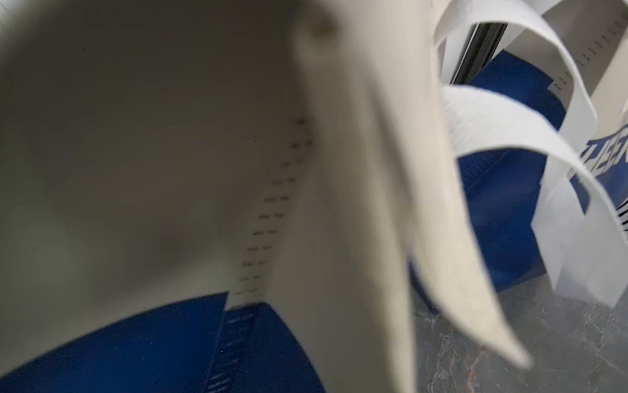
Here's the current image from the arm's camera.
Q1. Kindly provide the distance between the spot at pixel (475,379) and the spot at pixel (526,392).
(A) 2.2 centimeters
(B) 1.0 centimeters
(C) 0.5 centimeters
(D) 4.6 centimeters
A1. (D) 4.6 centimeters

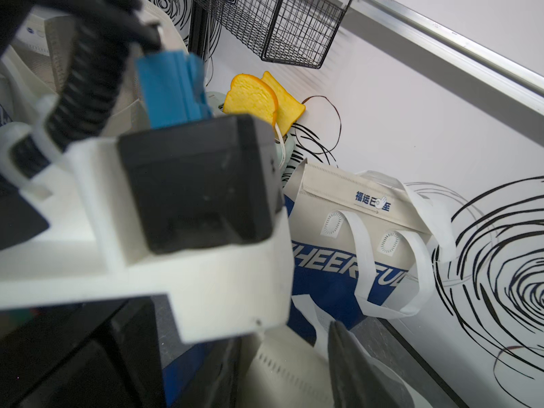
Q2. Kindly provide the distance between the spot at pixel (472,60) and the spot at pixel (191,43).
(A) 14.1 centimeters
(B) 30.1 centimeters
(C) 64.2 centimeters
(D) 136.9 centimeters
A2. (C) 64.2 centimeters

